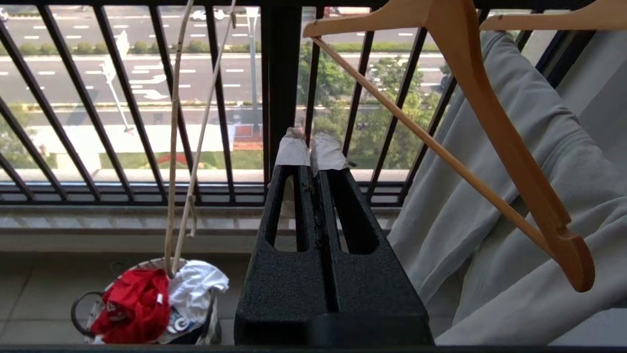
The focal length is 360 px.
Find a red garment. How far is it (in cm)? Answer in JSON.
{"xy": [132, 320], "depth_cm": 95.0}
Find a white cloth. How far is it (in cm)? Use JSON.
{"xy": [198, 278], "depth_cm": 108.6}
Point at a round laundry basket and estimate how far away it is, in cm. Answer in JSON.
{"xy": [205, 335], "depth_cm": 99.0}
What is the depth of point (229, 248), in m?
1.414
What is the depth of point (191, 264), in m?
1.117
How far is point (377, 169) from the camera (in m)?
1.259
